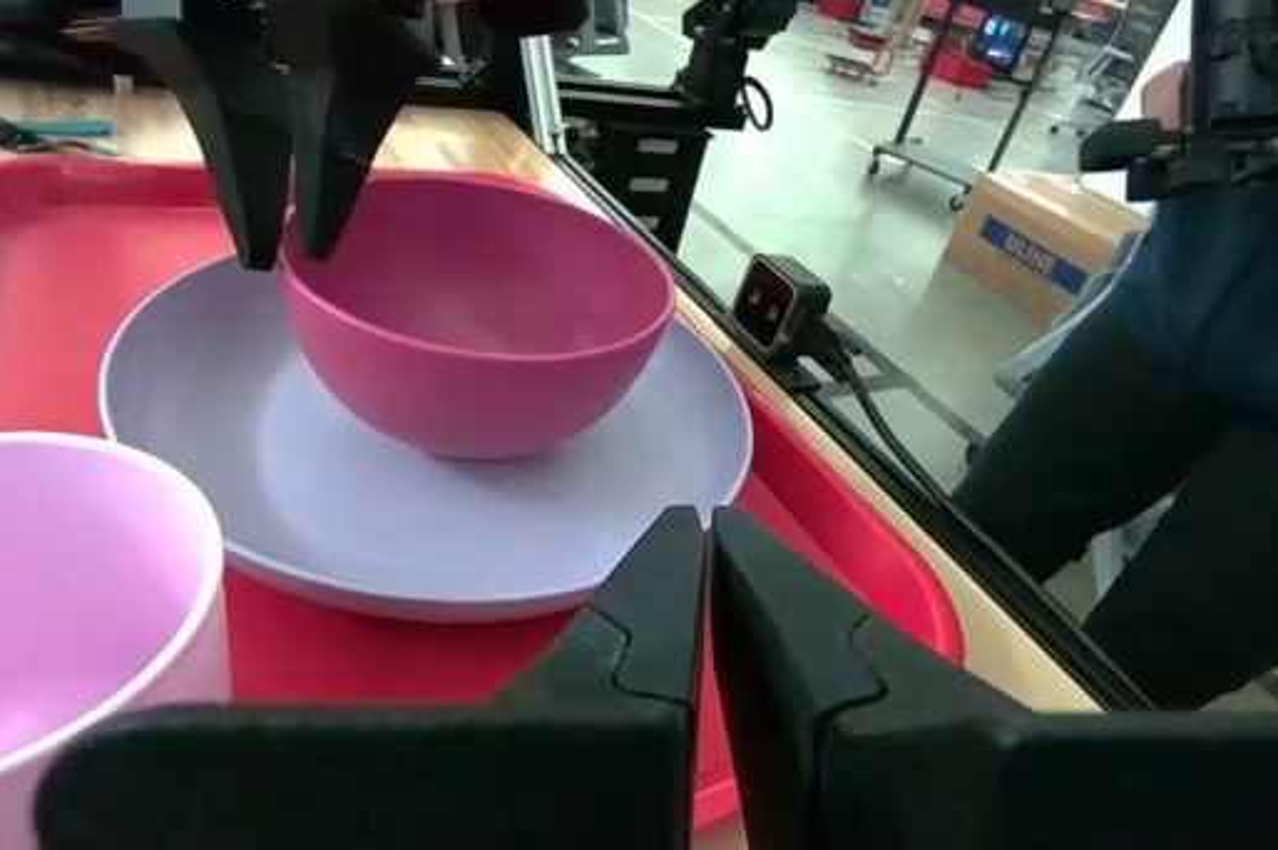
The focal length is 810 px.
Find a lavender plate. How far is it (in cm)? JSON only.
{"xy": [404, 535], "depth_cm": 29.4}
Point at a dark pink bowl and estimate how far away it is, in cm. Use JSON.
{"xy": [481, 314], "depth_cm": 38.1}
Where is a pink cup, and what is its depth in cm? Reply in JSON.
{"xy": [33, 555], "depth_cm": 18.8}
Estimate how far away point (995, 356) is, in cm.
251.2
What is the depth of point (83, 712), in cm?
21.1
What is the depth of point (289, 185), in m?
0.282
